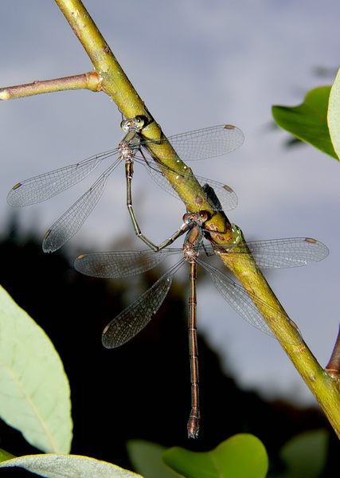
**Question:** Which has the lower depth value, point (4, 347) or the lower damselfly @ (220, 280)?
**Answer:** Point (4, 347)

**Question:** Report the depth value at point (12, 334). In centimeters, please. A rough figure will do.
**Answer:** Roughly 12 cm

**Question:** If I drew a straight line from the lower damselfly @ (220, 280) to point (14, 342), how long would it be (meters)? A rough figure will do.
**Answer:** Roughly 0.07 m

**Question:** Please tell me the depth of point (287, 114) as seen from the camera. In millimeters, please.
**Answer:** Roughly 164 mm

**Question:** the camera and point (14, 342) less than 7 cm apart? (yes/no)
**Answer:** No

